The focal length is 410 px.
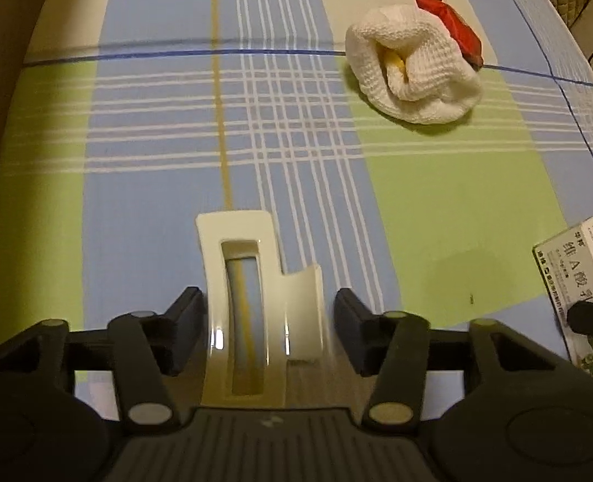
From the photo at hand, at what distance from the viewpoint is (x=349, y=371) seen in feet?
0.579

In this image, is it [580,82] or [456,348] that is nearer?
[456,348]

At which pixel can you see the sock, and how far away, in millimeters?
(414,67), 194 millimeters

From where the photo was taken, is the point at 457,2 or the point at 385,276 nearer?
the point at 385,276

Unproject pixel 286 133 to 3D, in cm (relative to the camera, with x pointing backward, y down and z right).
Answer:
(-20.7, -5.5, -0.5)

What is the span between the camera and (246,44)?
0.220 m

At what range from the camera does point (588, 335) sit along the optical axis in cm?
17.7

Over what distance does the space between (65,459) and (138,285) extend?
123 mm

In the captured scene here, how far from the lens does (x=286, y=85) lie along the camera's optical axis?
217mm

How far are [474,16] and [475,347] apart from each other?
31.4 centimetres

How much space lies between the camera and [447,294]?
201mm

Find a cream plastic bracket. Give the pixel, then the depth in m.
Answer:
(250, 293), 0.164 m

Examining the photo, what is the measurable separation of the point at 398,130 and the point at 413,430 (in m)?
0.195

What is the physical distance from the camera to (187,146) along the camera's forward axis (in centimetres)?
19.2

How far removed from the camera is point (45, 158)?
0.561 ft

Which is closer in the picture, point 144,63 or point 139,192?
point 139,192

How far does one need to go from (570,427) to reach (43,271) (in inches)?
7.42

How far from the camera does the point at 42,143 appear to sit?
173 mm

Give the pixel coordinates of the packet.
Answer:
(450,23)

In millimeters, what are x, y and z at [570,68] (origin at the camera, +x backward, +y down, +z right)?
(-307, -157, 270)
